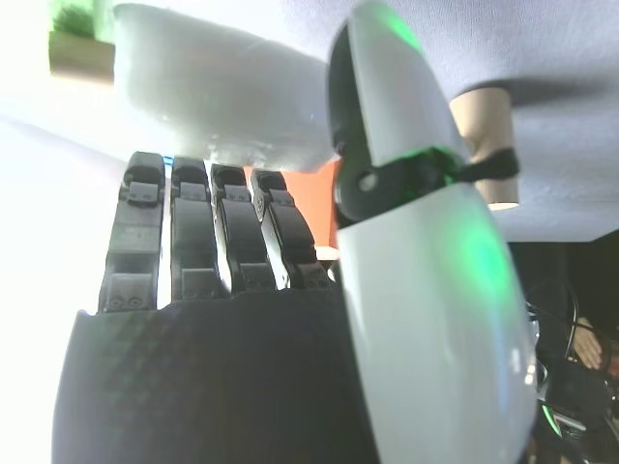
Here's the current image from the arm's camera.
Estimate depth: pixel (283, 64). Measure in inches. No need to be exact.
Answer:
4 in
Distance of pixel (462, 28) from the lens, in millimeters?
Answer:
143 mm
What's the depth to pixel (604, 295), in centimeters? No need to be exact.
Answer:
83 cm
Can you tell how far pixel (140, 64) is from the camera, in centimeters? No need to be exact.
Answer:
8 cm
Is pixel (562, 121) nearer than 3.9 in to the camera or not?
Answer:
nope
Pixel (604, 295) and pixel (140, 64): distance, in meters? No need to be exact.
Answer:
1.17 m
